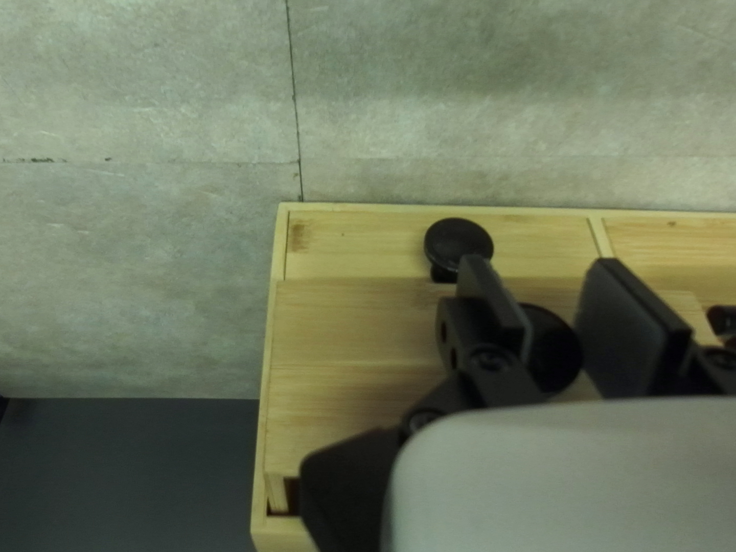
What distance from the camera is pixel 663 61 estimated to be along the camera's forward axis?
232 millimetres

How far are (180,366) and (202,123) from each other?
0.883 feet

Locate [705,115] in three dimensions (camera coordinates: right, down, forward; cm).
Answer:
(14.8, -7.1, 25.6)

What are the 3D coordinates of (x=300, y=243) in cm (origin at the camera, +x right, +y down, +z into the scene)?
(-3.4, -1.7, 27.5)

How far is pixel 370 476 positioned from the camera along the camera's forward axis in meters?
0.098

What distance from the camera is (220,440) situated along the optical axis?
0.524m

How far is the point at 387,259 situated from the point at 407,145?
55 millimetres

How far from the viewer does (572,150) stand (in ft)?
0.886

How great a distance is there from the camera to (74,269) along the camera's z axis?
0.335 m

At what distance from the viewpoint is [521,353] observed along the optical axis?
0.125 m

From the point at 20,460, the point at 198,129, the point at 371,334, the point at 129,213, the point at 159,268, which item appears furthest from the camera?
the point at 20,460

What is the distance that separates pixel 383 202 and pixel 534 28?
0.362 ft

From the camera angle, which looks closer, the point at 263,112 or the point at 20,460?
the point at 263,112

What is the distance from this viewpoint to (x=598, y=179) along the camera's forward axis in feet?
0.940

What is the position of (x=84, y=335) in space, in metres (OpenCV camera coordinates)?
(-0.220, 0.046, 0.407)

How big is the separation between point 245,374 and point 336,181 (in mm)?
250

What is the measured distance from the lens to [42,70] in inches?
8.62

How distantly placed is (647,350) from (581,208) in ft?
0.617

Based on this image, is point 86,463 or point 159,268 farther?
point 86,463

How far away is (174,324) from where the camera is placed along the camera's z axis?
1.302 ft

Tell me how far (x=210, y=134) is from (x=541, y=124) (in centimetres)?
15.1

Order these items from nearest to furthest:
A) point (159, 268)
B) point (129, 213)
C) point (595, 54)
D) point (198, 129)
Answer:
point (595, 54) < point (198, 129) < point (129, 213) < point (159, 268)
